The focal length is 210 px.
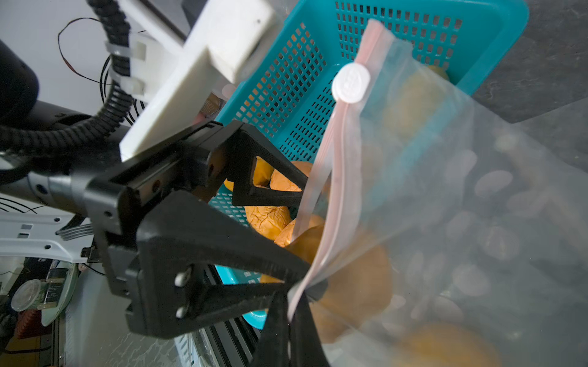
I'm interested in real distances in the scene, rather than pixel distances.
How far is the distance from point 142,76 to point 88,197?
5.3 centimetres

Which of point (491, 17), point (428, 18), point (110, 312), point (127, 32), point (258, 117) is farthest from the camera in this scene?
point (110, 312)

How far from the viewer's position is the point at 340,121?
0.086 metres

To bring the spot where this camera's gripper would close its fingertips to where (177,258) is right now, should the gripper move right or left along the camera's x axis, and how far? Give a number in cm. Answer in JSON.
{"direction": "left", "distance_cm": 4.1}

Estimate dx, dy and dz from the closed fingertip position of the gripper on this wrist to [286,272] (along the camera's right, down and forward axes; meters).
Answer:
(-0.001, -0.015, -0.007)

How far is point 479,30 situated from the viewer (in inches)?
7.11

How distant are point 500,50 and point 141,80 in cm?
24.1

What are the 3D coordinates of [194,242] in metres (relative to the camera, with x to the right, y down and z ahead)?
(-0.033, 0.020, 0.072)

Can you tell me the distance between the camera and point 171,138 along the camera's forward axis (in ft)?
0.352

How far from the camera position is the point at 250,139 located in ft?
0.499

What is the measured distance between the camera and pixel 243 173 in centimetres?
16.6

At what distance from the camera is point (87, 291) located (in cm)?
58.3

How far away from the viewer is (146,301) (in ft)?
0.271

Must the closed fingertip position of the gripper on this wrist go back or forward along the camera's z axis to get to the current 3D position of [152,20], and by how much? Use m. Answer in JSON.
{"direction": "back", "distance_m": 0.022}

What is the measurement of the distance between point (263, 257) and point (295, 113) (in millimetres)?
325

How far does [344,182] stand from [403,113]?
48 millimetres

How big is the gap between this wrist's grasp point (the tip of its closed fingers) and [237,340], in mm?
294

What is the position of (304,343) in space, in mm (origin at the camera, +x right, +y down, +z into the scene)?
(5, 47, 64)

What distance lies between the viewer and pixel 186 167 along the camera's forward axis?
4.39 inches

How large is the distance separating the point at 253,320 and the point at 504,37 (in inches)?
11.85

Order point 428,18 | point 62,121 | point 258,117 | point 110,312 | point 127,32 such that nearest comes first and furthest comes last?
point 127,32 < point 62,121 < point 428,18 < point 258,117 < point 110,312

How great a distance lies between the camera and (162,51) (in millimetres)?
87

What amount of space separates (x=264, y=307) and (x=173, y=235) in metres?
0.057

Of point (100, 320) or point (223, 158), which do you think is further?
point (100, 320)

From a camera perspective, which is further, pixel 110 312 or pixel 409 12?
pixel 110 312

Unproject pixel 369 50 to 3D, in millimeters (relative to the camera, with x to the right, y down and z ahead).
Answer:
(35, -53, 88)

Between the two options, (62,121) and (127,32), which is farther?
(62,121)
